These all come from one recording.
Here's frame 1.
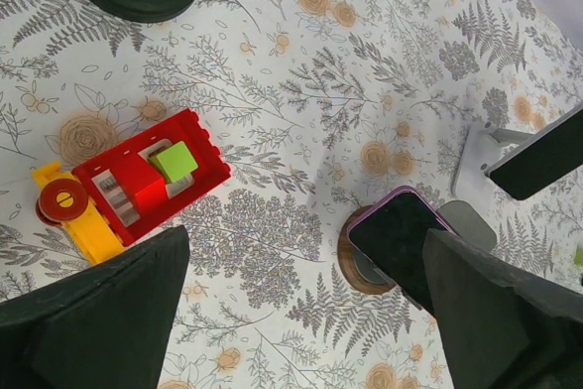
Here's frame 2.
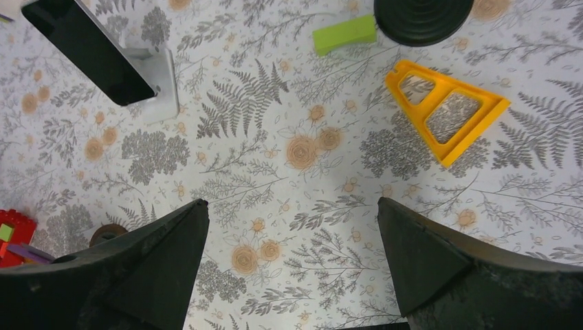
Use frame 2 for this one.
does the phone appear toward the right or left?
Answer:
left
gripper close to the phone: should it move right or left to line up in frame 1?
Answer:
right
